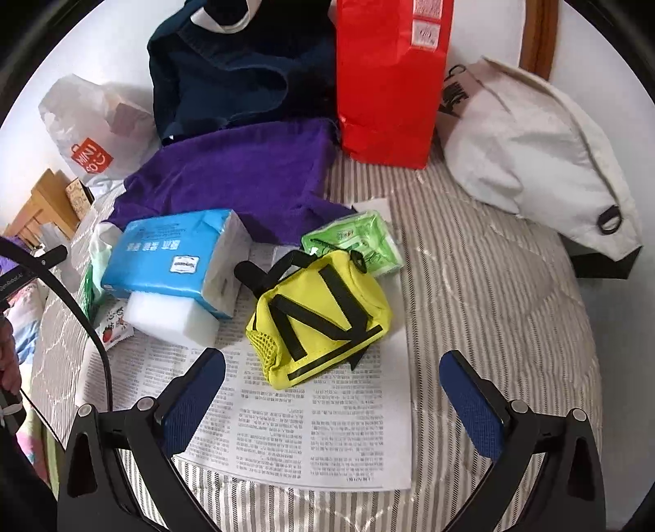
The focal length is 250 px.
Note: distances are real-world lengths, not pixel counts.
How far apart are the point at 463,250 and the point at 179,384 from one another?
25.5 centimetres

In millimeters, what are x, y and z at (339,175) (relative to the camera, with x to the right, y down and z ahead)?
(8, -130, 300)

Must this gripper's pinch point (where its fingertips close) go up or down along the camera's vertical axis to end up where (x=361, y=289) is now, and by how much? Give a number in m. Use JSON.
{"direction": "up", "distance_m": 0.029}

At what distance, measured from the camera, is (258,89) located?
33.6cm

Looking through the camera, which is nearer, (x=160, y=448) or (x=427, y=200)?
(x=160, y=448)

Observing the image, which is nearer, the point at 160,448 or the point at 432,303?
the point at 160,448

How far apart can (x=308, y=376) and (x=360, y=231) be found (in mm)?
123

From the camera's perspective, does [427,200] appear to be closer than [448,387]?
No

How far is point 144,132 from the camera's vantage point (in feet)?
1.147

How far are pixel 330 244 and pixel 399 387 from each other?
126 mm

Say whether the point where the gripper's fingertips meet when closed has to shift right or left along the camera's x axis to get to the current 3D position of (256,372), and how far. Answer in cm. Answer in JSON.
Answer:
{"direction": "left", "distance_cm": 6.3}

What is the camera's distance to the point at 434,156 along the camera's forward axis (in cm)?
31.3

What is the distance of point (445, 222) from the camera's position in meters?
0.250

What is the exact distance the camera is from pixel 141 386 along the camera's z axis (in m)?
0.178

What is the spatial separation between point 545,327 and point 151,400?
29.9 cm

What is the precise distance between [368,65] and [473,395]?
284 millimetres

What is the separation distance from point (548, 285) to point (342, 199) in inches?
10.15

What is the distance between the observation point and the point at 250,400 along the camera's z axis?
6.80 inches

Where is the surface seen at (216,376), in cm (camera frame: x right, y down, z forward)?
(-5.0, 4.3, 9.5)

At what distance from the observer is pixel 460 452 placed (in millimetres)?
139

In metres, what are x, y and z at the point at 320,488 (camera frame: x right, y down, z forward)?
(-0.009, 0.150, 0.134)

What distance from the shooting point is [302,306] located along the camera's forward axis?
0.610ft

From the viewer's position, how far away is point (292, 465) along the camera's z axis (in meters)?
0.144

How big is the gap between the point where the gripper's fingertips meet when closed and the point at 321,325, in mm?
49

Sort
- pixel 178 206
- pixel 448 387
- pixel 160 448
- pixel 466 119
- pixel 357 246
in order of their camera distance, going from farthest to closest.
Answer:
pixel 178 206, pixel 466 119, pixel 357 246, pixel 448 387, pixel 160 448

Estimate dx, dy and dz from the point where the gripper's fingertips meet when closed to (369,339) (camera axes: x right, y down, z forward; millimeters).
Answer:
(25, 7, 45)

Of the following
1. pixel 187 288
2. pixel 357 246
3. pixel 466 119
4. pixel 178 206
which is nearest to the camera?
pixel 187 288
